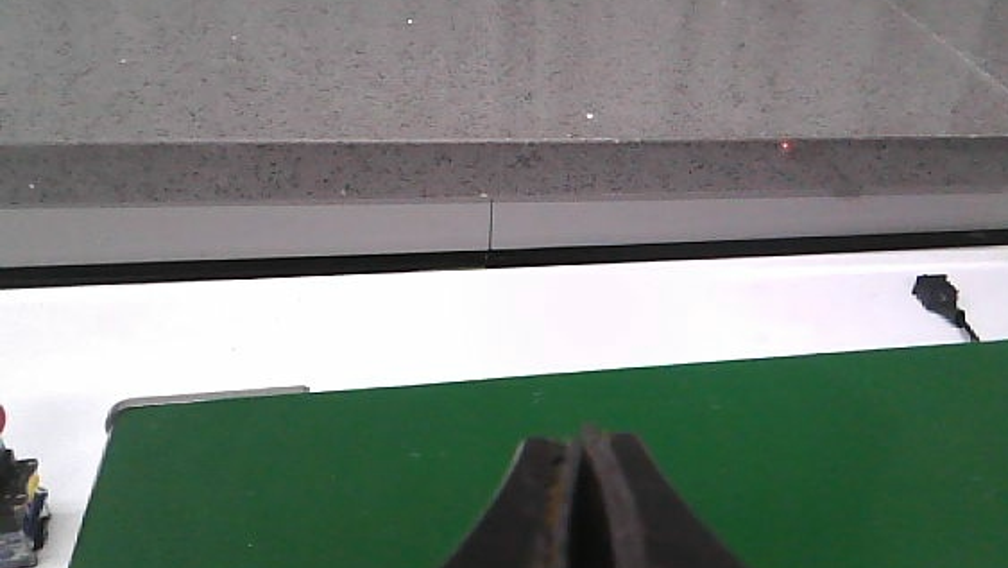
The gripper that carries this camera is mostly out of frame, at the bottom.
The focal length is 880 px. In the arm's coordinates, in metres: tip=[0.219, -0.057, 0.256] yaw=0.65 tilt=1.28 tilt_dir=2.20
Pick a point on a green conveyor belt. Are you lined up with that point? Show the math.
Green conveyor belt: at (940, 491)
Spot straight below the gripper: below the image
Gap right in the image ≈ 0.170 m
Gap up in the image ≈ 0.171 m
Image right, in the arm's axes = (cos(yaw), sin(yaw)) = (cos(0.65), sin(0.65)) = (0.796, 0.605)
Image up, in the arm's axes = (-sin(yaw), cos(yaw)) = (-0.605, 0.796)
Move = gap right × image right + gap up × image up = 0.170 × (0.796, 0.605) + 0.171 × (-0.605, 0.796) = (0.032, 0.239) m
Goal = tip + move = (0.219, -0.057) + (0.032, 0.239) = (0.251, 0.182) m
Length of the move = √(0.032² + 0.239²) = 0.241 m
Lined up (within 0.02 m)? 0.241 ≥ 0.02, so no
